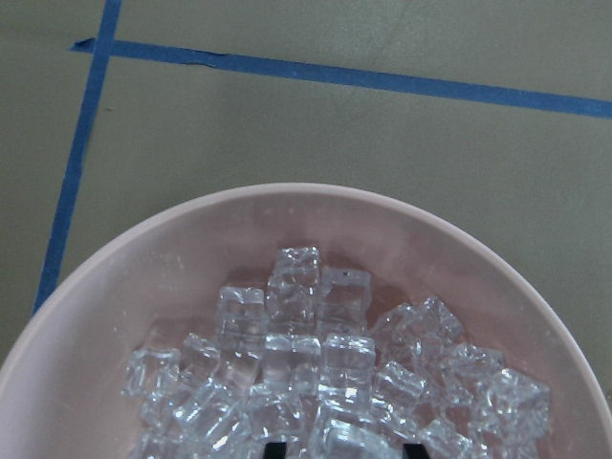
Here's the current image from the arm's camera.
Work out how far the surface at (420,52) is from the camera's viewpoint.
about 25.7 cm

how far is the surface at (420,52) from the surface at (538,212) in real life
about 11.3 cm

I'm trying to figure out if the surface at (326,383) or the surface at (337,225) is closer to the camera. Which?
the surface at (337,225)

